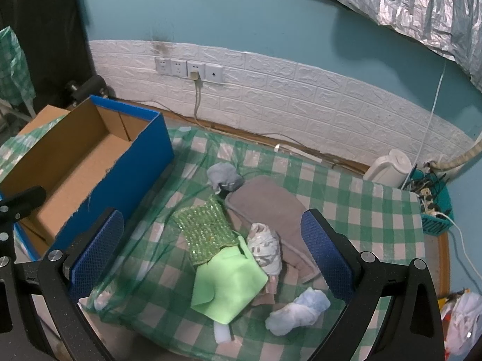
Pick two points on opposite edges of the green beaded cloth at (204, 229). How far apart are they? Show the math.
True size ≈ 7.4 cm
Edges: (185, 240), (227, 218)
Size in the image = √((227 − 185)² + (240 − 218)²) = 47 px
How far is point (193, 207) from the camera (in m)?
0.361
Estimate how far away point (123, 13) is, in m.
0.798
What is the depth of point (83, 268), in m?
0.063
